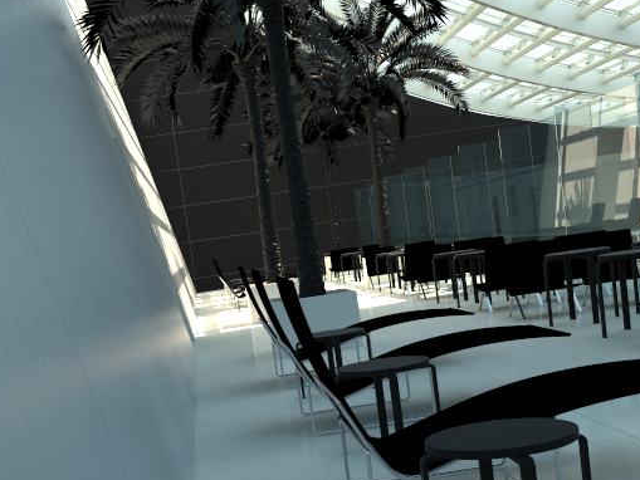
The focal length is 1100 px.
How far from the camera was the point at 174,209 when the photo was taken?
37.5 meters

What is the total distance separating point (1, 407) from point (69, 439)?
2.20 ft

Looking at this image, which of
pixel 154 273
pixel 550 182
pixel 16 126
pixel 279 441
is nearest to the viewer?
pixel 16 126

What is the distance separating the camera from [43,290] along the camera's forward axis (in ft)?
11.5

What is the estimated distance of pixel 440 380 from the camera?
9.15 m

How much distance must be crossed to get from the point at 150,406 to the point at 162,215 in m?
24.3

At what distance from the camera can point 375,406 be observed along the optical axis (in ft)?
26.9

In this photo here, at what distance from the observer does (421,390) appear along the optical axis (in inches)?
343

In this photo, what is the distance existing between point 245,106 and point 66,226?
3324 centimetres

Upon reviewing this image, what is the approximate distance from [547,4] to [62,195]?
72.6 feet

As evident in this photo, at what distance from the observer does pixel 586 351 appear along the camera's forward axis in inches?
384

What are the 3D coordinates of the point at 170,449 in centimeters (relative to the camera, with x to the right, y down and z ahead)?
(-80, 112, 575)

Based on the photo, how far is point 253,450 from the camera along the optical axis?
705 cm

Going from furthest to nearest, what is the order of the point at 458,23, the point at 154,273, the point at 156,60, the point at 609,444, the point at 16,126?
the point at 156,60 → the point at 458,23 → the point at 154,273 → the point at 609,444 → the point at 16,126

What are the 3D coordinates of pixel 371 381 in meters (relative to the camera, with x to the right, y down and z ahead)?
(0.35, 0.95, 7.32)

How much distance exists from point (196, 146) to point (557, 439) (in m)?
34.4

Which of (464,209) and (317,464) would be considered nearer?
(317,464)

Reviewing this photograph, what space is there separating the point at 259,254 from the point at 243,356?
80.2ft

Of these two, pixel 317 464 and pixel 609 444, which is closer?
pixel 609 444

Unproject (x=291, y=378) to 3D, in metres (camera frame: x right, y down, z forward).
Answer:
(-0.28, 1.35, 10.55)

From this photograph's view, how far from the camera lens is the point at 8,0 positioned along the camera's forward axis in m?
6.57

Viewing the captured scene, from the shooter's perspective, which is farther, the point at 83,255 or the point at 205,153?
the point at 205,153

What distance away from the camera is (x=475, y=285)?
1551cm
